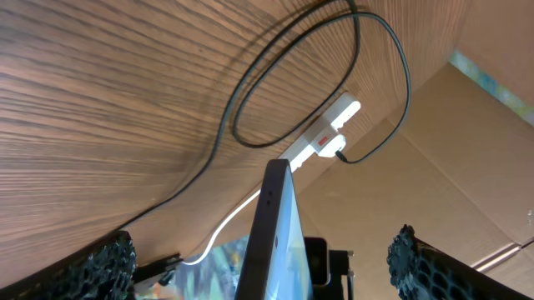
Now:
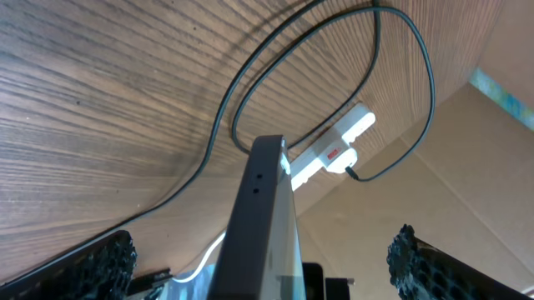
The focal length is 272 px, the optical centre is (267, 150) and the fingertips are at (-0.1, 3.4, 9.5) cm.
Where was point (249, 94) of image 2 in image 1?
[248, 97]
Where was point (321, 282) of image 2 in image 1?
[325, 253]
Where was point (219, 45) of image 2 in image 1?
[221, 60]
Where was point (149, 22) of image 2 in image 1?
[164, 50]
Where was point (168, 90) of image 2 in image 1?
[179, 101]
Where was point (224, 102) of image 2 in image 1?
[229, 106]
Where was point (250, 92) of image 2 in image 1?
[248, 95]
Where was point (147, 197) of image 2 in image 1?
[160, 191]
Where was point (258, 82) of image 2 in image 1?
[255, 86]
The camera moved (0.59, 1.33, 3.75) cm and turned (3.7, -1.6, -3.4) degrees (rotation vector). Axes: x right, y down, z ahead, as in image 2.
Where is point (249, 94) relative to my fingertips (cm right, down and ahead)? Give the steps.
Match in image 1: (248, 97)
Lens distortion: small
Corrected for the turn = (248, 97) rotated by (-3.7, 1.6, 3.4) degrees = (258, 114)
Disparity in y = 114 - 94 = 20 px
Pixels from centre = 114 - 150 = -36 px
Depth = (focal length * move down - pixels from centre * move ahead) / disparity = (272 * 1.33 - (-36) * 3.75) / 20 = (361.76 - (-135)) / 20 = 496.76 / 20 = 24.8 cm
Right of the camera = (x - centre x) * depth / focal length = (249 - 267) * 24.8 / 272 = -1.6 cm
Down from the camera = (y - centre y) * depth / focal length = (94 - 150) * 24.8 / 272 = -5.1 cm
From the fingertips = (right, down, depth) - fingertips = (-1.6, -5.1, 24.8) - (-0.1, 3.4, 9.5) = (-1.5, -8.5, 15.3) cm
Between the fingers? no
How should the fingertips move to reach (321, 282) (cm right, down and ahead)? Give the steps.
Match in image 1: (325, 253)
Lens distortion: small
Corrected for the turn = (325, 253) rotated by (-3.7, 1.6, 3.4) degrees = (328, 278)
Disparity in x = 328 - 321 = 7 px, too small to triangulate
Depth ≈ 20.4 cm
Right of the camera = (x - centre x) * depth / focal length = (321 - 267) * 20.4 / 272 = 4.0 cm
Down from the camera = (y - centre y) * depth / focal length = (282 - 150) * 20.4 / 272 = 9.9 cm
From the fingertips = (right, down, depth) - fingertips = (4.0, 9.9, 20.4) - (-0.1, 3.4, 9.5) = (4.1, 6.5, 10.9) cm
Between the fingers? no
